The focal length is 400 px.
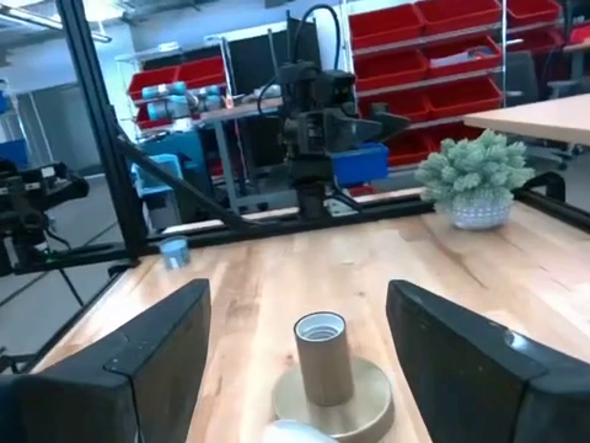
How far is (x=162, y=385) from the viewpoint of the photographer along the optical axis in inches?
2.67

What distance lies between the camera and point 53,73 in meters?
4.32

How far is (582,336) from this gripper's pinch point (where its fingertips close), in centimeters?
37.7

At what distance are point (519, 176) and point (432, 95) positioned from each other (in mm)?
2933

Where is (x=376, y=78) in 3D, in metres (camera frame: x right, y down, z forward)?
(0.626, -1.113, 3.164)

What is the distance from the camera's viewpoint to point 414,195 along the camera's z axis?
80.7 centimetres

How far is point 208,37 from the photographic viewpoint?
13.013ft

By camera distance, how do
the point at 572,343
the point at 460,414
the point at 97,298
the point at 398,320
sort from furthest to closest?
the point at 97,298 → the point at 572,343 → the point at 398,320 → the point at 460,414

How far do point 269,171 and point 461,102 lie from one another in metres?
1.61

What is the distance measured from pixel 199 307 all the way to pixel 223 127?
2554 mm

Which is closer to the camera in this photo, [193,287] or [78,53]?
[193,287]

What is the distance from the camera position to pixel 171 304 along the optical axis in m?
0.08

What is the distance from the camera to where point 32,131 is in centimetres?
421.5

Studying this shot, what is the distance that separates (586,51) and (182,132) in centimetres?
317.8

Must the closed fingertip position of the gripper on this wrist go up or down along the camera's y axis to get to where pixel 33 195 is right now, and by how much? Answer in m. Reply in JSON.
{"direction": "up", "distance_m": 0.067}

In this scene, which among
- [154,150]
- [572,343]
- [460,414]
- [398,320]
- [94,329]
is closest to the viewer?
[460,414]

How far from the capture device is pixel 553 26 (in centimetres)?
333.9

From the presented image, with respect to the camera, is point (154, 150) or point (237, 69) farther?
point (237, 69)

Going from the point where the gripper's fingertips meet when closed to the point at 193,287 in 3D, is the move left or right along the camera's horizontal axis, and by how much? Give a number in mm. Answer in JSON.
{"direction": "left", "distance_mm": 27}

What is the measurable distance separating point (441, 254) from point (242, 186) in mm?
2656

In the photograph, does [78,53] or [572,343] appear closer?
[572,343]

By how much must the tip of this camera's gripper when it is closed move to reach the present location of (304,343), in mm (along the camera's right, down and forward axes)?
(5, 73, 192)

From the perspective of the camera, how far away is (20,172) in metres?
0.66

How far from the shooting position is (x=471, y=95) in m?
3.25

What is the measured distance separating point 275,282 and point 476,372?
1.665 ft

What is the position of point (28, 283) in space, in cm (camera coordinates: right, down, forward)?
(-174.1, 40.6, 245.9)

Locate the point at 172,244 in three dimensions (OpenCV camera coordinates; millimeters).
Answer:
(-219, 41, 697)
